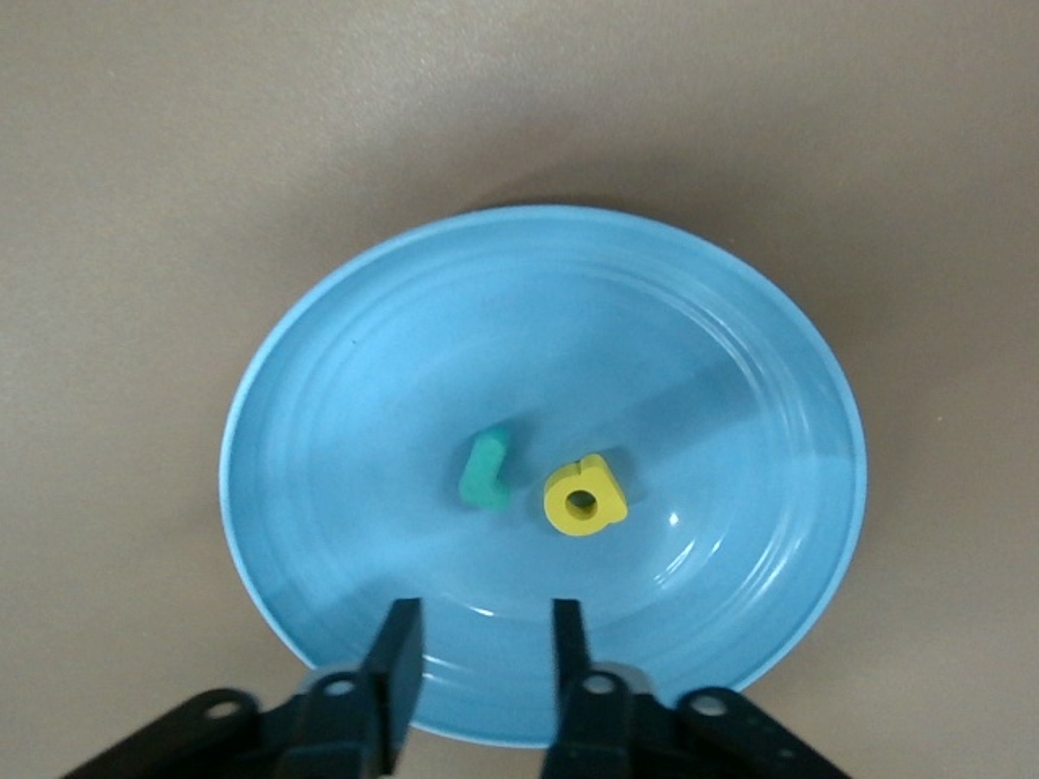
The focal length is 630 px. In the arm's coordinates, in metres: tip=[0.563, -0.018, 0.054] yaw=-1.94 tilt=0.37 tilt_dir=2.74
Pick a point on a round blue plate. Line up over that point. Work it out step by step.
Round blue plate: at (607, 333)
Where the gripper would land: (495, 507)
Offset right in the image: about 0.036 m
Offset up in the image: about 0.061 m
Image right, in the arm's axes = (cos(yaw), sin(yaw)) = (cos(-1.94), sin(-1.94)) = (-0.361, -0.933)
Image up, in the arm's axes = (-sin(yaw), cos(yaw)) = (0.933, -0.361)
Move = offset right * image right + offset up * image up = 0.036 * (-0.361, -0.933) + 0.061 * (0.933, -0.361) = (0.044, -0.056) m
Target = tip + move = (0.563, -0.018) + (0.044, -0.056) = (0.607, -0.074) m
Length of the move = sqrt(0.044^2 + (-0.056)^2) = 0.071 m
Lined up before moving (within 0.02 m)? 0.071 >= 0.02, so no
